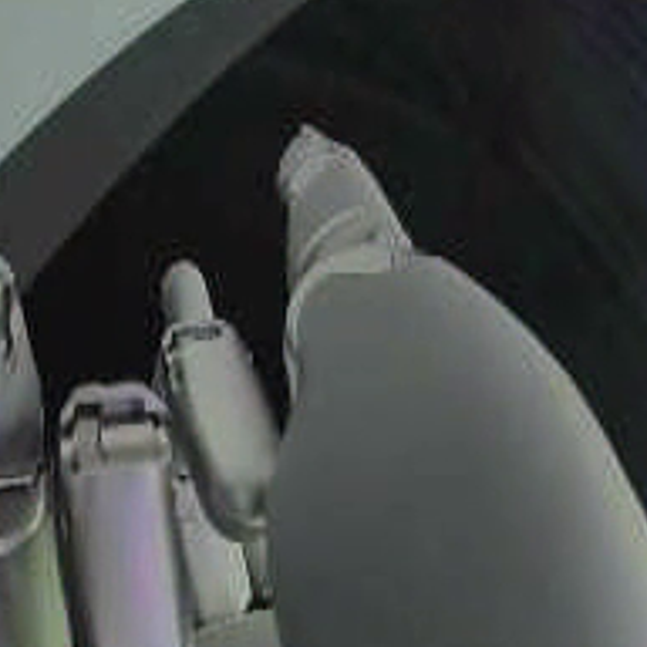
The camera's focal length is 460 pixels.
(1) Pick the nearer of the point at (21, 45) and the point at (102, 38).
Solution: the point at (21, 45)
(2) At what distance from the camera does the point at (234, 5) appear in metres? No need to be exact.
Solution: around 0.32 m
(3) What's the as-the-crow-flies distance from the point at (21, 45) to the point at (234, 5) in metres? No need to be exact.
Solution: around 0.20 m
